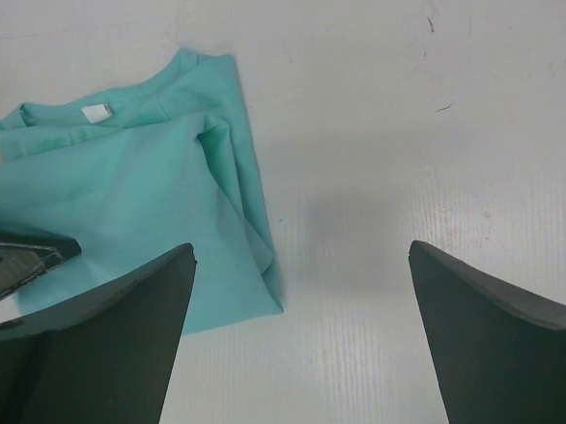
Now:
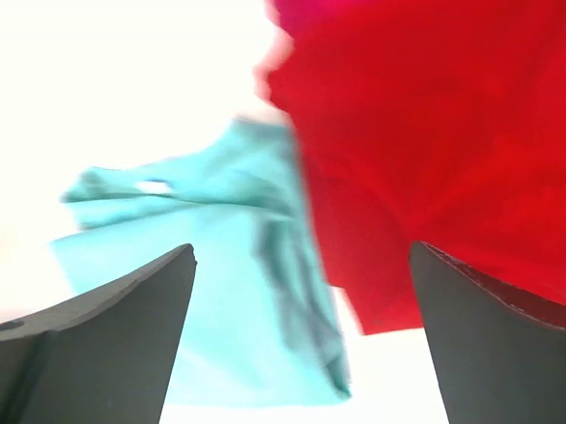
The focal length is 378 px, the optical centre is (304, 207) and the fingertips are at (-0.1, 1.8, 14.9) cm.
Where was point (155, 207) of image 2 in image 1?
[88, 132]
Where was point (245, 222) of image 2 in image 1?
[182, 137]
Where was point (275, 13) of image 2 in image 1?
out of view
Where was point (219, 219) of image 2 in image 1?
[155, 138]
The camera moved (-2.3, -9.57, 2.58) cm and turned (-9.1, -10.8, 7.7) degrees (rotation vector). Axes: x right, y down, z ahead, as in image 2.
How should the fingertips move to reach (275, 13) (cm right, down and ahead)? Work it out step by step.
In image 1: out of view, so can't triangulate
Depth ≈ 27.2 cm
Right of the camera = (x − centre x) × depth ÷ focal length = (275 − 304) × 27.2 ÷ 378 = -2.1 cm
Down from the camera = (y − centre y) × depth ÷ focal length = (13 − 207) × 27.2 ÷ 378 = -14.0 cm
From the fingertips = (right, down, depth) − fingertips = (-2.1, -14.0, 27.2) − (-0.1, 1.8, 14.9) = (-2.0, -15.8, 12.3) cm
If I closed now, would that point be between the fingertips? no
